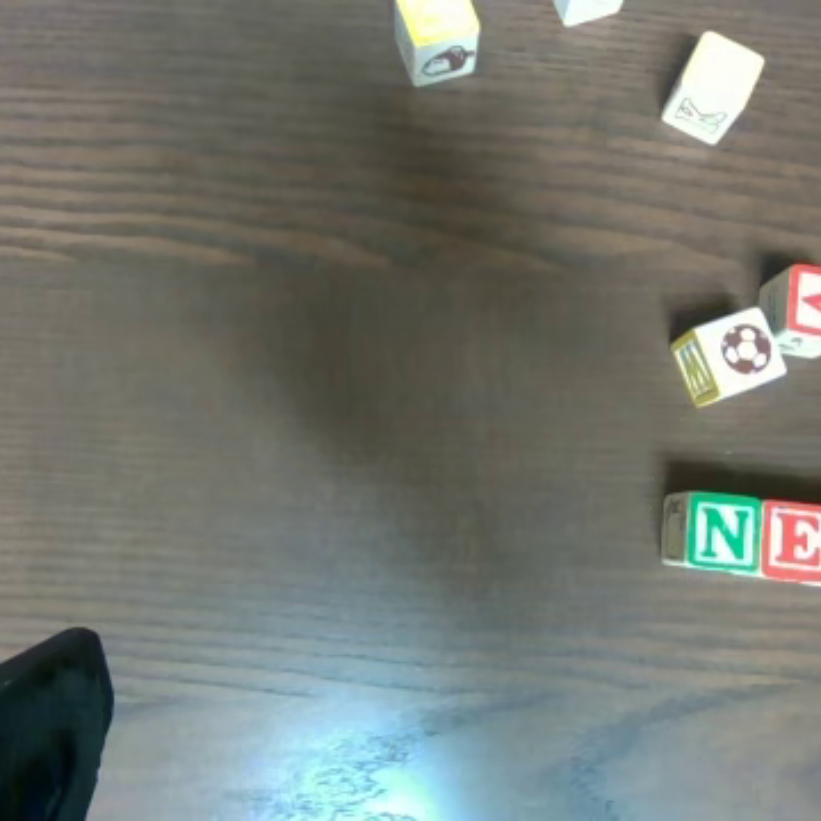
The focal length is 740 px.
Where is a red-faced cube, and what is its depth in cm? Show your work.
Position in the image: (797, 523)
Endpoints: (799, 505), (799, 580)
Apparent size = 580 − 505 = 75 px
Real size ≈ 2.9 cm
Distance from the camera = focal length × real size / apparent size = 740 × 2.9 / 75 = 28.6 cm
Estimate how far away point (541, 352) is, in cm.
32.5
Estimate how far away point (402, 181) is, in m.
0.33
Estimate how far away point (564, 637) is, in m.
0.30
